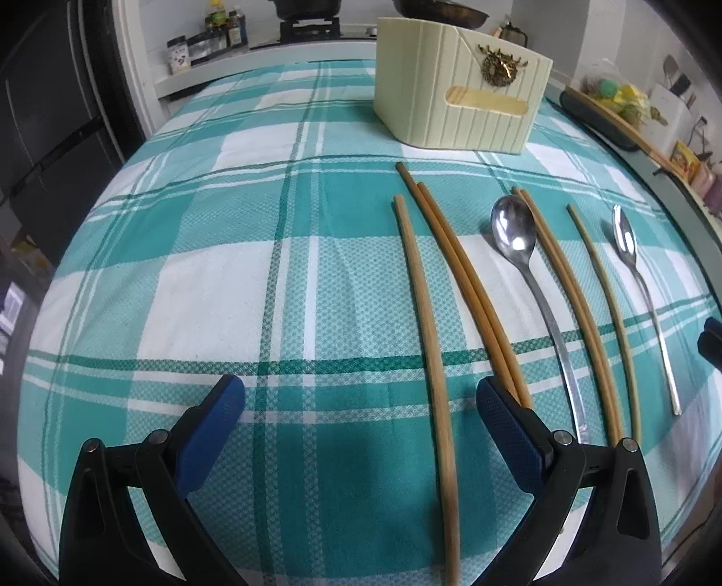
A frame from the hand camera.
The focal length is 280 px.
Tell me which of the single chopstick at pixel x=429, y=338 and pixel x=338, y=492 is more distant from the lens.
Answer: The single chopstick at pixel x=429, y=338.
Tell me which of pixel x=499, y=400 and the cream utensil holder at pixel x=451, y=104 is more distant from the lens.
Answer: The cream utensil holder at pixel x=451, y=104.
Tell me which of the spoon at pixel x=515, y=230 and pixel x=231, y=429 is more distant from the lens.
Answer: The spoon at pixel x=515, y=230.
